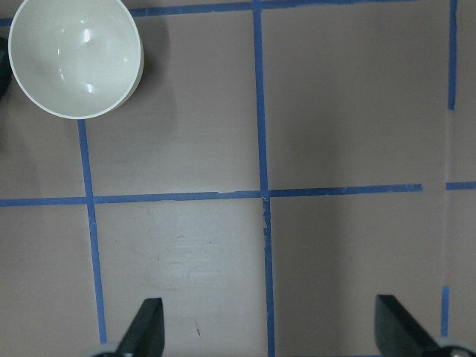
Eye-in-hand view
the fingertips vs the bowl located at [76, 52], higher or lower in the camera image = lower
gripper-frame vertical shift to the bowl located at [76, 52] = 19.0 centimeters up
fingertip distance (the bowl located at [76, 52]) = 43.1 centimeters
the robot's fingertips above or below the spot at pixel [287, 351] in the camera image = above
